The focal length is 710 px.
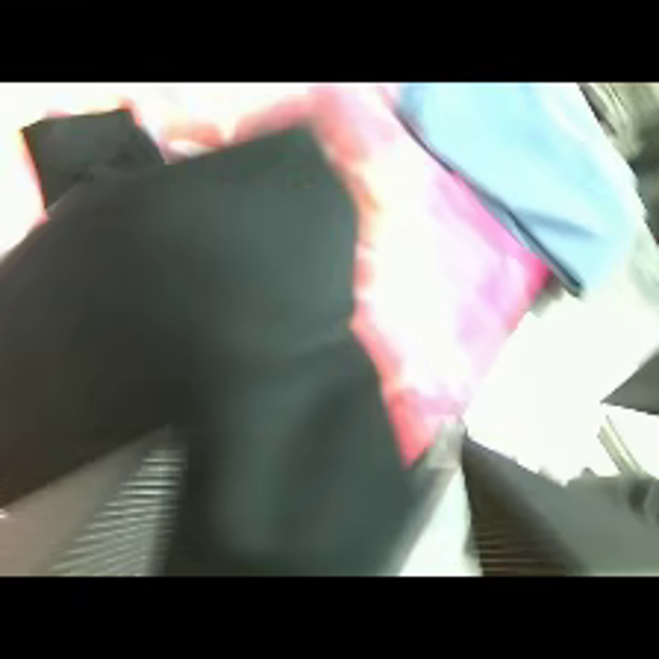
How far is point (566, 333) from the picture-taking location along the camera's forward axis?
82.5cm

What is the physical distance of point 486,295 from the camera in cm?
72.9

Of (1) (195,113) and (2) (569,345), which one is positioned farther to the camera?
(2) (569,345)

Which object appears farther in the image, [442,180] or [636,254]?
[636,254]

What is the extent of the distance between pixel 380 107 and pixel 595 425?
17.50 inches

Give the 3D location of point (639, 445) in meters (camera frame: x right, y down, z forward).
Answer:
(0.394, 0.124, 0.838)

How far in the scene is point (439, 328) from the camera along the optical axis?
2.185ft

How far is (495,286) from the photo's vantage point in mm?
745

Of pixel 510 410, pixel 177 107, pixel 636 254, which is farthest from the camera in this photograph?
pixel 636 254

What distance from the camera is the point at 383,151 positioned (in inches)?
25.99

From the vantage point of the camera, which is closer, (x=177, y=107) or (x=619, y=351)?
(x=177, y=107)

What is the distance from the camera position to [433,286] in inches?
26.49

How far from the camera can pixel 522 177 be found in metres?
0.773

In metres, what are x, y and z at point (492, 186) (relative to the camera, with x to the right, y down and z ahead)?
(0.195, -0.163, 0.745)

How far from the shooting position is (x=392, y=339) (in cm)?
61.7

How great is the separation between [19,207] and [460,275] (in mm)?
431

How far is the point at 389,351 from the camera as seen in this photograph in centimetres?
61.1

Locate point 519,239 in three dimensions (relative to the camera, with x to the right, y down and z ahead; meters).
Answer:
(0.233, -0.112, 0.779)

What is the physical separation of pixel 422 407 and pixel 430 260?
0.482 ft

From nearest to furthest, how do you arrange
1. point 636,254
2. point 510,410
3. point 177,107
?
point 177,107 → point 510,410 → point 636,254

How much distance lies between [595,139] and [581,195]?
0.091 metres

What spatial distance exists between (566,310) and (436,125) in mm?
285

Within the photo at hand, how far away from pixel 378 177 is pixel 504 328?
217 mm
